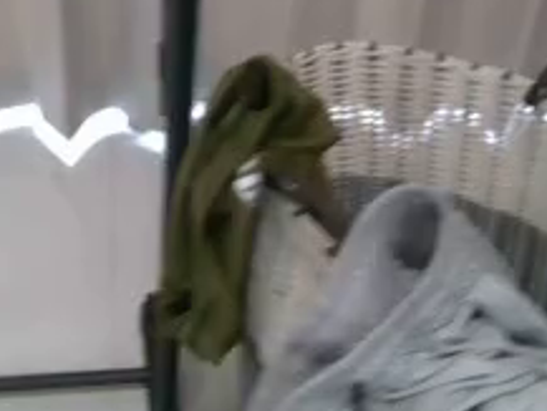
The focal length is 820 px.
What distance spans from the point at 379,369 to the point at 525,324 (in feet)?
0.322

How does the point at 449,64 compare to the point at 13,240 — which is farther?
the point at 13,240

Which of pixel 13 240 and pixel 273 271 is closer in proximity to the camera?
pixel 273 271

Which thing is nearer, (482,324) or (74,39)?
(482,324)

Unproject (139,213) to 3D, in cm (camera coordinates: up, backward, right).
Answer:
(-1.0, -128.9, -21.5)

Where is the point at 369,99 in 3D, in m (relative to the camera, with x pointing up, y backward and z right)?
(0.112, -0.855, 0.098)

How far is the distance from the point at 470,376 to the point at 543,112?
0.348 m

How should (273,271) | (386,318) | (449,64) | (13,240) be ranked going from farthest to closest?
1. (13,240)
2. (449,64)
3. (273,271)
4. (386,318)

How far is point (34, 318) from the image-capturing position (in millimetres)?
1099

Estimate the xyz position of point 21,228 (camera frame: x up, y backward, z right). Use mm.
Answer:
(-34, -1231, -389)

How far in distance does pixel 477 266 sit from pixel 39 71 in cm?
106.0

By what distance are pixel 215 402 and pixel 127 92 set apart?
0.632 m

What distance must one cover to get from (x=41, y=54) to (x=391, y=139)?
2.390 ft

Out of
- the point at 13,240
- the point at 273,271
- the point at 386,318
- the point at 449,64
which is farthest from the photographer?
the point at 13,240

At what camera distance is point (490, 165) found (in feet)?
2.713

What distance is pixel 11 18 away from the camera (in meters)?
1.327

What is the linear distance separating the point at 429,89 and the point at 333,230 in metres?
0.319

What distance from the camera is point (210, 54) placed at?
1421 millimetres

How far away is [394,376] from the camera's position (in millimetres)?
495

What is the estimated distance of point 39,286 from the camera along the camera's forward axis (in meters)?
1.145

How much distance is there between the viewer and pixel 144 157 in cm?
139.3

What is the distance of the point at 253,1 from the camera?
1372 millimetres

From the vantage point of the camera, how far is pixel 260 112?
58.7 centimetres
